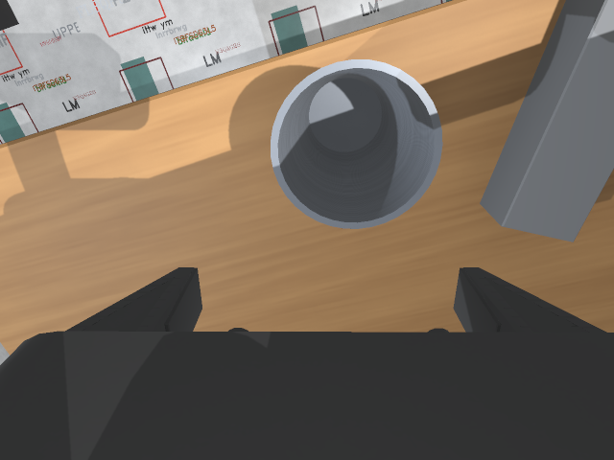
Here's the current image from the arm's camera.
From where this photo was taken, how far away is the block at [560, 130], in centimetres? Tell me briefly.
Roughly 20.7 centimetres.

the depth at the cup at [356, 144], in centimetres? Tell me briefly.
Its depth is about 24.6 centimetres.

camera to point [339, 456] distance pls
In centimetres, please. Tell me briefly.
Point [339, 456] sits about 4.5 centimetres away.

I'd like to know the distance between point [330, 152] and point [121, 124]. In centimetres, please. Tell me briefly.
It comes to 12.5 centimetres.

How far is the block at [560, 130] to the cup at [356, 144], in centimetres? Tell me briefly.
About 10.4 centimetres.

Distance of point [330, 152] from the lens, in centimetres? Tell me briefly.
Roughly 24.3 centimetres from the viewpoint.

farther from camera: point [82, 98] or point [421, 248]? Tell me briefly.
My answer is point [82, 98].

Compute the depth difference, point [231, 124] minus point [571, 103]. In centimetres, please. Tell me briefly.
It's 4.6 centimetres deeper.

